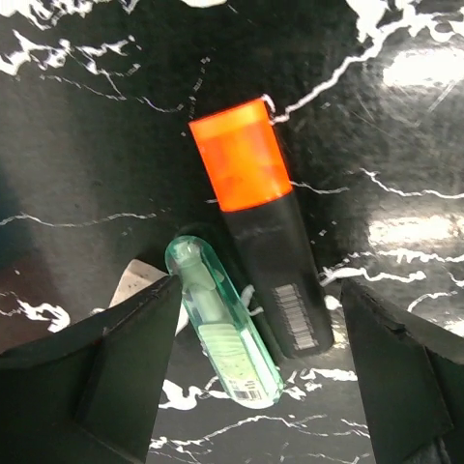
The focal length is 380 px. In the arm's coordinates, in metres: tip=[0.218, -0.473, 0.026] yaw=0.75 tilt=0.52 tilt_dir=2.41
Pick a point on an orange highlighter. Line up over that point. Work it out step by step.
Orange highlighter: at (262, 242)
Where the gripper would land: (260, 284)
Error right in the image: about 0.001 m
Error up in the image: about 0.020 m
Image right, in the arm's axes = (cos(yaw), sin(yaw)) = (cos(0.75), sin(0.75)) = (0.732, 0.682)
Image up, in the arm's axes = (-sin(yaw), cos(yaw)) = (-0.682, 0.732)
Move = error right * image right + error up * image up = 0.001 * (0.732, 0.682) + 0.020 * (-0.682, 0.732) = (-0.013, 0.015) m
Goal = tip + move = (0.218, -0.473) + (-0.013, 0.015) = (0.205, -0.458) m
Length of the move = sqrt((-0.013)^2 + 0.015^2) = 0.01985 m
Lined up before the move (within 0.02 m)? 0.01985 < 0.02, so yes
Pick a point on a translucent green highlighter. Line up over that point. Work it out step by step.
Translucent green highlighter: at (225, 328)
Where the gripper would land: (260, 284)
Error right in the image: about -0.014 m
Error up in the image: about -0.017 m
Image right, in the arm's axes = (cos(yaw), sin(yaw)) = (cos(0.75), sin(0.75)) = (0.732, 0.682)
Image up, in the arm's axes = (-sin(yaw), cos(yaw)) = (-0.682, 0.732)
Move = error right * image right + error up * image up = -0.014 * (0.732, 0.682) + (-0.017) * (-0.682, 0.732) = (0.001, -0.022) m
Goal = tip + move = (0.218, -0.473) + (0.001, -0.022) = (0.219, -0.495) m
Length of the move = sqrt(0.001^2 + (-0.022)^2) = 0.022 m
Lined up before the move (within 0.02 m)? 0.022 >= 0.02, so no
